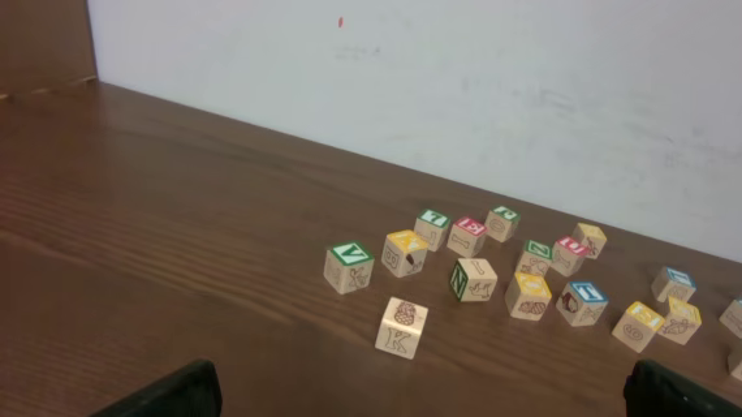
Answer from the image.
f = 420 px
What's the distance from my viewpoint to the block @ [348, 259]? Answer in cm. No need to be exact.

35cm

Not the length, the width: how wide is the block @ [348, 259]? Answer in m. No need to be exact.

0.05m

